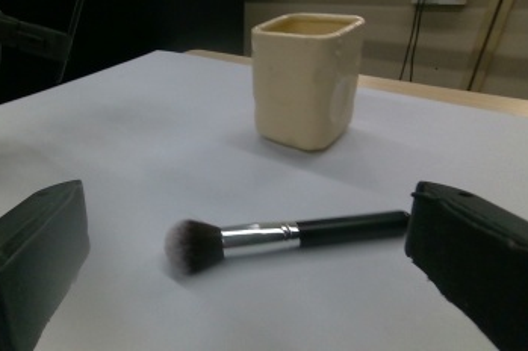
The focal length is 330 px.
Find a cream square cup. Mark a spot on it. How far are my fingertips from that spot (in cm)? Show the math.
Where the fingertips would meet: pixel (241, 188), depth ≈ 11.2 cm
Cream square cup: pixel (306, 44), depth ≈ 25.7 cm
Ahead = object depth - fingertip depth = 25.7 - 11.2 = 14.5 cm
Right of the fingertips ≈ 6.2 cm
Down from the fingertips ≈ -10.4 cm
Distance = √(ahead² + right² + down²) = √(14.5² + 6.2² + (-10.4)²) = 18.9 cm
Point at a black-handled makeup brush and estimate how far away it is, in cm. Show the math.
Position in the image: (201, 242)
Edge pixels: (165, 247), (375, 238)
Span in the image = √((375 - 165)² + (247 - 238)²) = 210 px
Physical span ≈ 14.0 cm
Distance from the camera = focal length × physical span / span in the image = 330 × 14.0 / 210 = 22.0 cm
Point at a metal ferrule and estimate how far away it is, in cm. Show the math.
Position in the image: (248, 239)
Edge pixels: (222, 242), (299, 233)
Span in the image = √((299 - 222)² + (242 - 233)²) = 78 px
Physical span ≈ 5.0 cm
Distance from the camera = focal length × physical span / span in the image = 330 × 5.0 / 78 = 21.2 cm
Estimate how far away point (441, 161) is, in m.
0.284
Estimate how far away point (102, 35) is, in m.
1.043
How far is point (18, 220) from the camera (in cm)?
6.8
